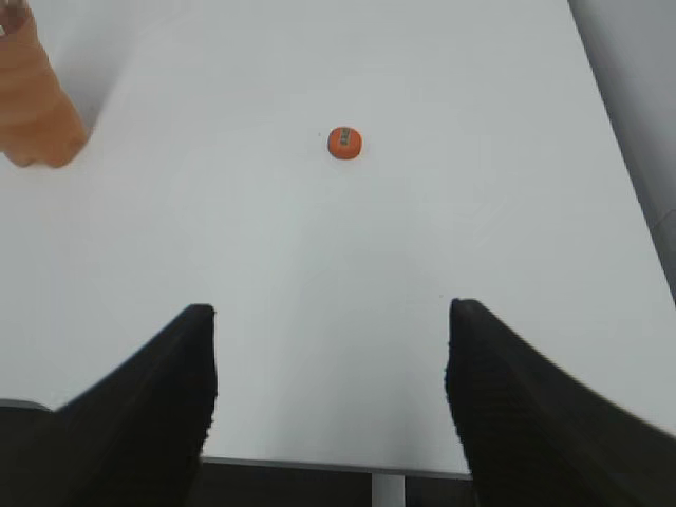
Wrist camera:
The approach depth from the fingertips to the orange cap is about 330 mm.
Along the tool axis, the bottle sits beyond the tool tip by 295 mm.
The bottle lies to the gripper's left.
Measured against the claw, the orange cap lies right.
